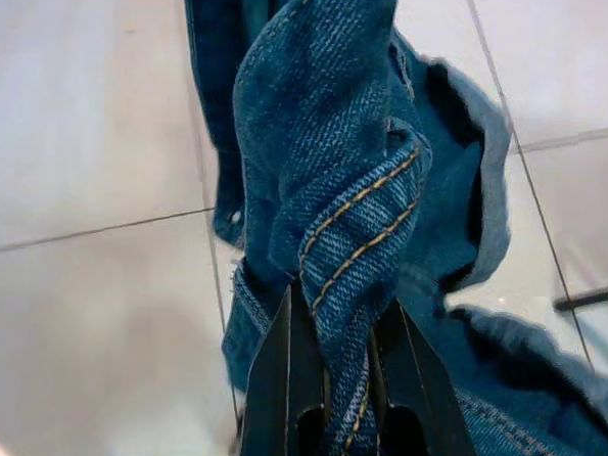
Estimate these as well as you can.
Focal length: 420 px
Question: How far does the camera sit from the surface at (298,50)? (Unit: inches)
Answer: Roughly 2.9 in.

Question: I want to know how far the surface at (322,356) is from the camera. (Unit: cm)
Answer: Roughly 7.1 cm.

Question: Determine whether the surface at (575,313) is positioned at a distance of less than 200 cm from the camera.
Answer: Yep.

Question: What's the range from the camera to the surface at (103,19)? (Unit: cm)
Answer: Roughly 83.3 cm.

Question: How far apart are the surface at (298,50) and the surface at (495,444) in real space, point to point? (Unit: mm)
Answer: Roughly 98 mm.

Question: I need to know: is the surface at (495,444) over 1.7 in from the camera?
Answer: Yep.

